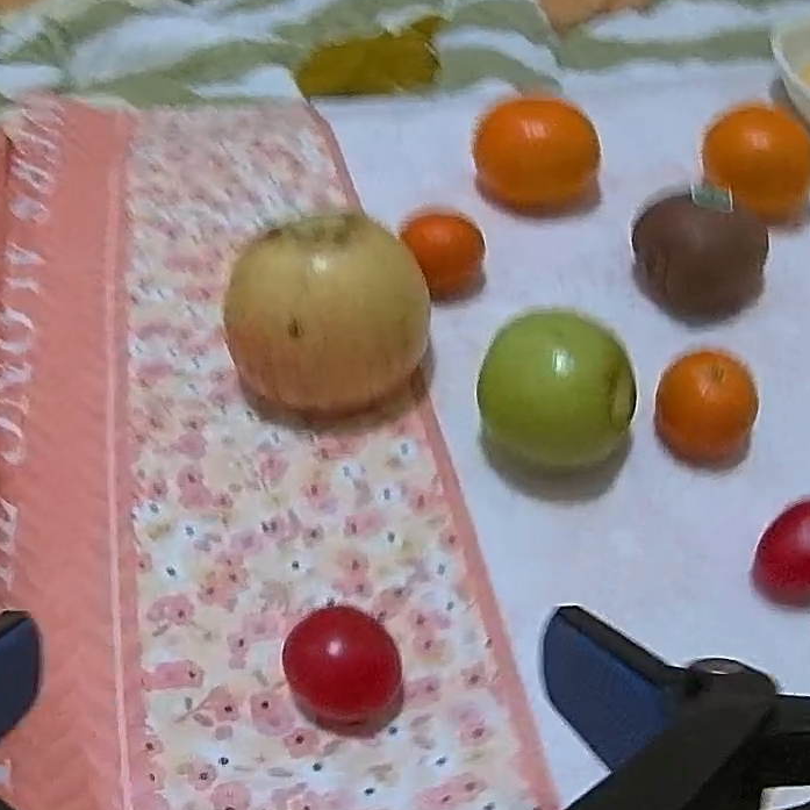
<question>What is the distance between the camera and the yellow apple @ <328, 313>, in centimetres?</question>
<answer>27.7 centimetres</answer>
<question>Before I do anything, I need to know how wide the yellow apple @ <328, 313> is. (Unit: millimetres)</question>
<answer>71 millimetres</answer>
